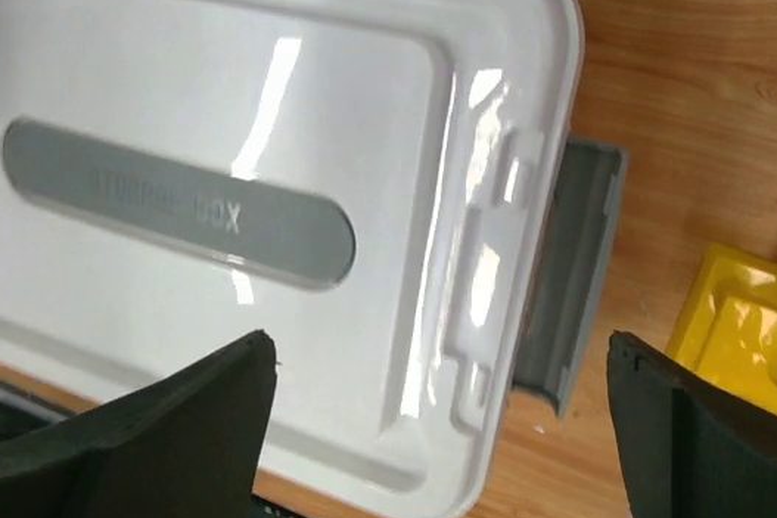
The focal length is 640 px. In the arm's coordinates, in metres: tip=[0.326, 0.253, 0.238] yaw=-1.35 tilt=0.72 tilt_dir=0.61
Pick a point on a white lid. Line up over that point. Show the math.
White lid: at (326, 58)
Going straight down, the gripper lands at: (509, 283)
Gap right in the picture ~ -0.061 m
Gap up in the picture ~ 0.072 m
Picture right, in the arm's axes = (cos(yaw), sin(yaw)) = (cos(-1.35), sin(-1.35)) = (0.219, -0.976)
Picture up, in the arm's axes = (-sin(yaw), cos(yaw)) = (0.976, 0.219)
Move = gap right * picture right + gap up * picture up = -0.061 * (0.219, -0.976) + 0.072 * (0.976, 0.219) = (0.057, 0.075) m
New position = tip + move = (0.326, 0.253) + (0.057, 0.075) = (0.383, 0.328) m
Distance to move = sqrt(0.057**2 + 0.075**2) = 0.094 m
Lined up before the move (within 0.02 m)? 0.094 >= 0.02, so no
